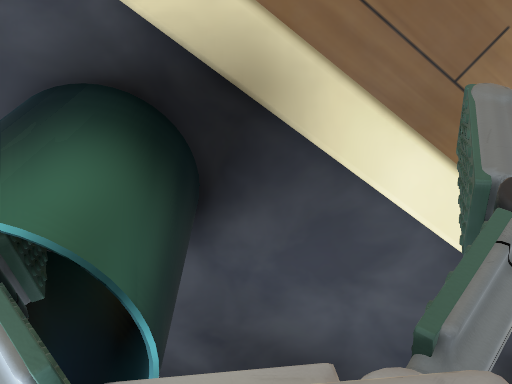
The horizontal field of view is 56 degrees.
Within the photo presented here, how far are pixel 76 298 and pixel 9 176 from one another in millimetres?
100

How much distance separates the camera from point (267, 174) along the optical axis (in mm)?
214

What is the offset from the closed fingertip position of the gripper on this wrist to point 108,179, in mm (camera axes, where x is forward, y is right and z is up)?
(-16, -39, -12)

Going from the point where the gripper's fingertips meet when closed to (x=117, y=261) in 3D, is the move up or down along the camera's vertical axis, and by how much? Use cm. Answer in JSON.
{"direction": "down", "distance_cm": 3.3}

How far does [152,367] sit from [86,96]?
0.342 feet

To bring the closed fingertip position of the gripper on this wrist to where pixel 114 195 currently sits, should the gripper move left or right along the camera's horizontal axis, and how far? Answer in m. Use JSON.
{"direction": "left", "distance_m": 0.036}

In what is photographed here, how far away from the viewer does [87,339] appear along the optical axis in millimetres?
190

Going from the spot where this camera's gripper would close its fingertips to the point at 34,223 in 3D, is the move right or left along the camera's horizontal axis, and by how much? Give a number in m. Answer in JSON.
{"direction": "left", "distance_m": 0.047}

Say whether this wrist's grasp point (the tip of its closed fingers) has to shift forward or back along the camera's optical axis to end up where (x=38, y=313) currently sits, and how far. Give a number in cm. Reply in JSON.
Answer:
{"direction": "forward", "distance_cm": 3.9}

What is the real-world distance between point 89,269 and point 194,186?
0.092m

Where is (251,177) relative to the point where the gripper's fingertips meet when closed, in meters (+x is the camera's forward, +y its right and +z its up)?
(0.057, 0.003, -0.009)

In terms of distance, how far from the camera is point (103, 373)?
0.172 m

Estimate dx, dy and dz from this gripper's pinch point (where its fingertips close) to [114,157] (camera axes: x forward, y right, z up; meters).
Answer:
(-0.005, -0.040, -0.004)

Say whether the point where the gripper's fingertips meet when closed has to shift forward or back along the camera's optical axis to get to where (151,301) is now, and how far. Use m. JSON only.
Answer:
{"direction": "back", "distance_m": 0.028}

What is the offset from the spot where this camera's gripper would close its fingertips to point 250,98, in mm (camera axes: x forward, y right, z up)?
(39, 2, 23)

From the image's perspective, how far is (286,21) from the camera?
0.870 meters

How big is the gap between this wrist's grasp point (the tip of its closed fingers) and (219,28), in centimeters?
4.9

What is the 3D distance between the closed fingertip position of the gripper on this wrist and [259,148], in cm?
5.1

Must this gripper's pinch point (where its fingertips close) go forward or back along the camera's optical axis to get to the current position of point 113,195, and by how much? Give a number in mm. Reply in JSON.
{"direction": "back", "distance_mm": 20}

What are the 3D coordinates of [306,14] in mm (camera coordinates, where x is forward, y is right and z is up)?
(864, 91, 319)
